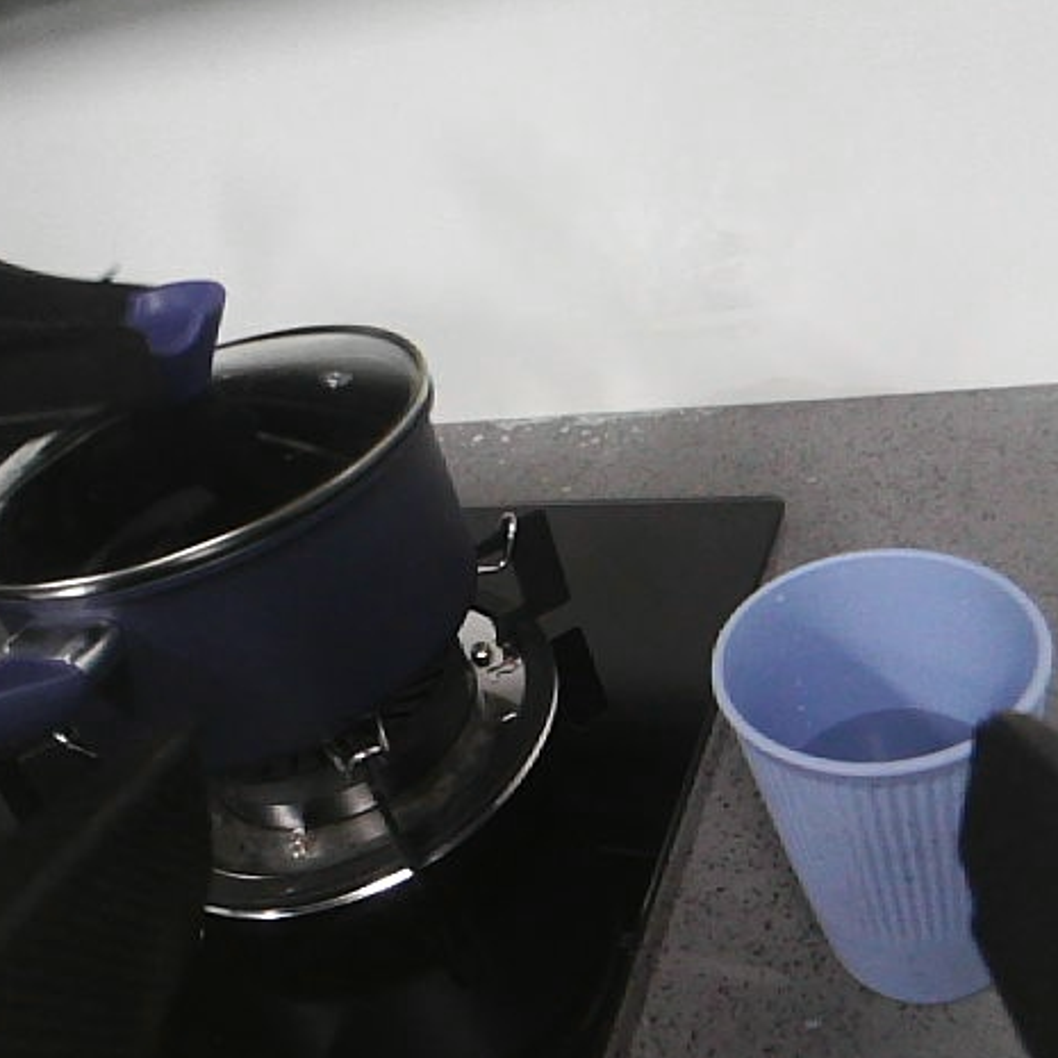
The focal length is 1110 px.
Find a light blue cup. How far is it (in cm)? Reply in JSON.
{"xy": [858, 667], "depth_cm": 31.7}
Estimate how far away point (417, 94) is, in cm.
57.6
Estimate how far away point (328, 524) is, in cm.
33.5
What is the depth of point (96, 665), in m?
0.320
